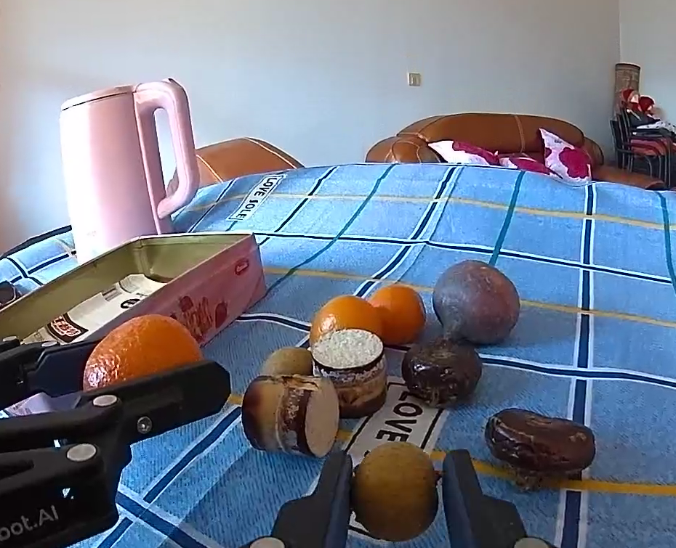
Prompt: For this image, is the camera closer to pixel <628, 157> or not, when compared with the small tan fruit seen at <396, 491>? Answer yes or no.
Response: No.

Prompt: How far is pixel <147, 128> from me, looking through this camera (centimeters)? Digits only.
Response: 49.6

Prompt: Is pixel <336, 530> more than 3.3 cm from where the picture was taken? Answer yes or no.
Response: Yes.

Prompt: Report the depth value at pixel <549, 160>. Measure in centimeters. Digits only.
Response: 274.9

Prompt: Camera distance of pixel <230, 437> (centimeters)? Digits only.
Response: 18.9

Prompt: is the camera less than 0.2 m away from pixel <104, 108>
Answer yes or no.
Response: No.

